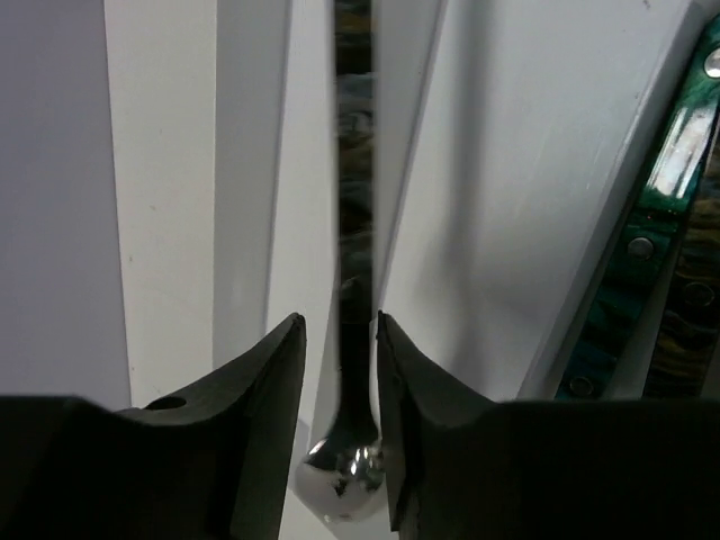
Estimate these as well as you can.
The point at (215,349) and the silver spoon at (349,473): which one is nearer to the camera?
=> silver spoon at (349,473)
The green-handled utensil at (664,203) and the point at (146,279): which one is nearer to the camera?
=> green-handled utensil at (664,203)
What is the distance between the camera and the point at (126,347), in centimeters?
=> 46.0
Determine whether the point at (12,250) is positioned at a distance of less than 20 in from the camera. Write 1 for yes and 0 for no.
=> 1
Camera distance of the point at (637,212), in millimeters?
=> 118
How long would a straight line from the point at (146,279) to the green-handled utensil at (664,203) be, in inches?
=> 15.1
